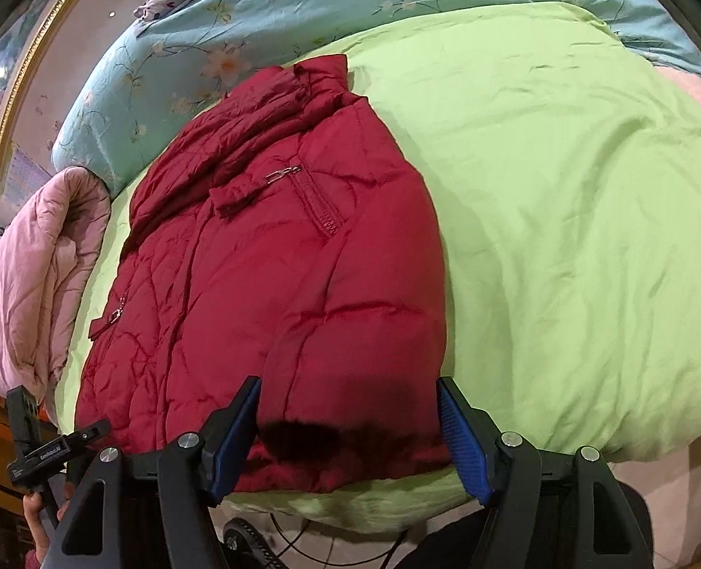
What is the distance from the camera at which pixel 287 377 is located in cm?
10.8

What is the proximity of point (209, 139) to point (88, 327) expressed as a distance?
1.564 feet

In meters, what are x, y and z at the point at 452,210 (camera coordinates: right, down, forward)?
(0.065, -0.048, 0.179)

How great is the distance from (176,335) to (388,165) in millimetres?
212

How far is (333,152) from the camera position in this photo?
0.233 meters

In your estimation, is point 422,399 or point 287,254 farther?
point 287,254

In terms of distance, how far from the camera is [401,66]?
13.38 inches

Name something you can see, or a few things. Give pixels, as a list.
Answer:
- pink quilt (17,291)
- teal floral duvet (224,45)

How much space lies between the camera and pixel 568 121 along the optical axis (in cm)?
17.1

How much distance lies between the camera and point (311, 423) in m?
0.097

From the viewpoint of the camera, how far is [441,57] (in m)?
0.312

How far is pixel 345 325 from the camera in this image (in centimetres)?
11.6

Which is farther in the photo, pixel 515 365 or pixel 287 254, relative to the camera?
pixel 287 254

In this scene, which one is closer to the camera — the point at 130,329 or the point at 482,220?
the point at 482,220

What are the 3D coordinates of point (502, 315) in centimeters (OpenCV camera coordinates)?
(6.9, 1.3, 12.2)

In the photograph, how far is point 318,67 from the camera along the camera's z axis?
13.23 inches

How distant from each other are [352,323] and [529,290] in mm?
83

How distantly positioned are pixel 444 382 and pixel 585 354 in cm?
6.1
